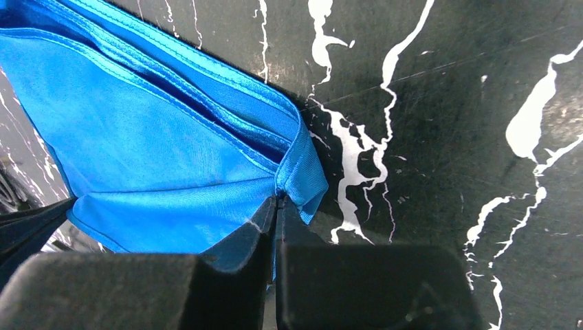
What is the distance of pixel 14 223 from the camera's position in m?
0.267

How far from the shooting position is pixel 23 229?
0.270 meters

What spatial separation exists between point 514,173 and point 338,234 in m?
0.081

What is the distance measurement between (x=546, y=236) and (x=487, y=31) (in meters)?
0.073

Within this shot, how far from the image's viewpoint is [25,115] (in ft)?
0.928

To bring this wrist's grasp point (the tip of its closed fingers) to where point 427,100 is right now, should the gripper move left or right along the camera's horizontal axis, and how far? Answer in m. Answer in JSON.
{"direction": "right", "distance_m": 0.053}

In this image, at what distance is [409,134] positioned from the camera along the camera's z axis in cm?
10.8

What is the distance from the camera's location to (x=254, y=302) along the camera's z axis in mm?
76

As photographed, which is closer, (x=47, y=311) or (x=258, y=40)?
(x=47, y=311)

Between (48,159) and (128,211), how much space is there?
13.9 centimetres

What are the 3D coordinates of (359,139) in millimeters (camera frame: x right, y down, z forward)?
(27, -11, 119)

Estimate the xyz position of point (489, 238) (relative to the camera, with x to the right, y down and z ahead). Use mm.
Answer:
(76, 27, 113)

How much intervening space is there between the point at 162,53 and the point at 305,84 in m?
0.079

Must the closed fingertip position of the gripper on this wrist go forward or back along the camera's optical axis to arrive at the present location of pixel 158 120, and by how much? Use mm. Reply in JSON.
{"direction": "forward", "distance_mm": 26}

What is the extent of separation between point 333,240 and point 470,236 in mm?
65

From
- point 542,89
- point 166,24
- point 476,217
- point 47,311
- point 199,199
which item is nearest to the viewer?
point 47,311

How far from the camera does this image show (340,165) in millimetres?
130

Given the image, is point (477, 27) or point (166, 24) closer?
point (477, 27)

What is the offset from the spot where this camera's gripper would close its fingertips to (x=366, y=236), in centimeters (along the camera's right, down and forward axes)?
(4.4, 1.5, -0.5)

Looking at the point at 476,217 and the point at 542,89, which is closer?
the point at 542,89

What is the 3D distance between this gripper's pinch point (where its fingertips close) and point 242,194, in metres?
0.027

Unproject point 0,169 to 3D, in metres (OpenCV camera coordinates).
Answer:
(-0.440, 0.002, 0.445)

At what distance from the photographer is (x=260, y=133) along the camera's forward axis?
0.466ft

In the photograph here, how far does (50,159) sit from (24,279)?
1.194 feet

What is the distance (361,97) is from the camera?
109 mm

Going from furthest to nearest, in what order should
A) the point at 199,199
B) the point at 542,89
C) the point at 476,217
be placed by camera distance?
the point at 199,199
the point at 476,217
the point at 542,89

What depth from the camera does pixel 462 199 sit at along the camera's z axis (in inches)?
4.36
